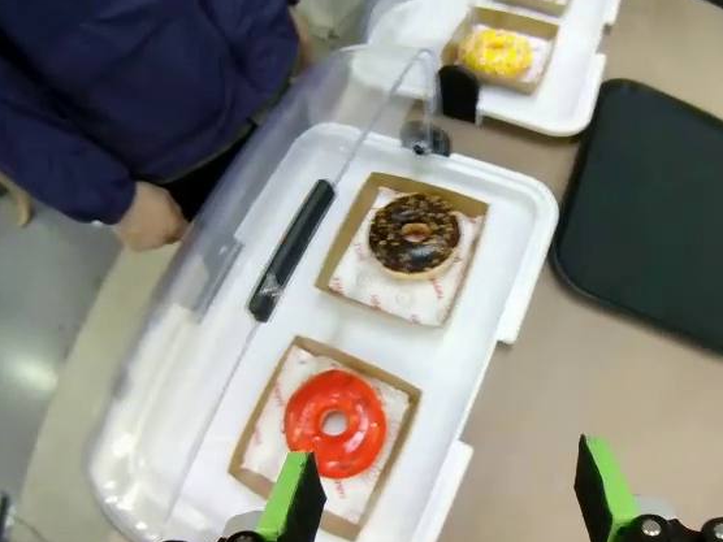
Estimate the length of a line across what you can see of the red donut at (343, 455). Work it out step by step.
Actual span ≈ 8.9 cm
Edges: (298, 390), (378, 456)
Span in the image = √((378 − 298)² + (456 − 390)²) = 104 px
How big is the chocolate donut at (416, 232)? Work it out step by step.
Actual span ≈ 8.6 cm
Edges: (369, 236), (459, 236)
Span in the image = 459 − 369 = 90 px
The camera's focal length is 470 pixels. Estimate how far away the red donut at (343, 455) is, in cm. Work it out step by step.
Depth = focal length × actual span / span in the image = 470 × 8.9 / 104 = 40.2 cm
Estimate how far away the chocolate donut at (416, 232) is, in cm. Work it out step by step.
Depth = focal length × actual span / span in the image = 470 × 8.6 / 90 = 44.9 cm
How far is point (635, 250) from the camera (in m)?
0.463
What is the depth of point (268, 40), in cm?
51.7
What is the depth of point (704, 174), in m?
0.493
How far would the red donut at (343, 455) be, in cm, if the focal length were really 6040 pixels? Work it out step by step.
Depth = focal length × actual span / span in the image = 6040 × 8.9 / 104 = 516.9 cm
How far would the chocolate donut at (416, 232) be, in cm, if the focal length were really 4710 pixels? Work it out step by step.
Depth = focal length × actual span / span in the image = 4710 × 8.6 / 90 = 450.1 cm
